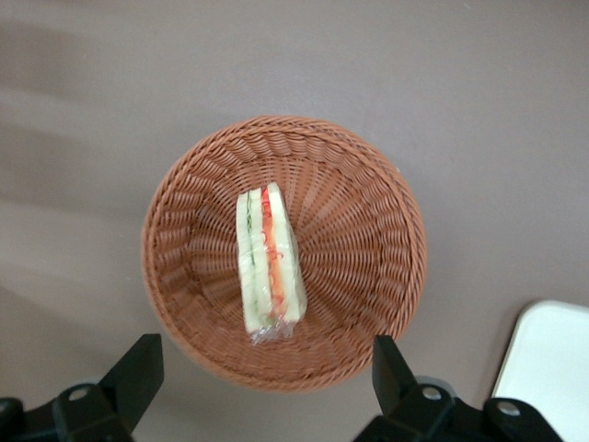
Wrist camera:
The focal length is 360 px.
will need to grip the reddish-brown wicker basket, how wide is it
Options: 22.6 inches | 5.8 inches | 2.9 inches | 11.4 inches
=> 11.4 inches
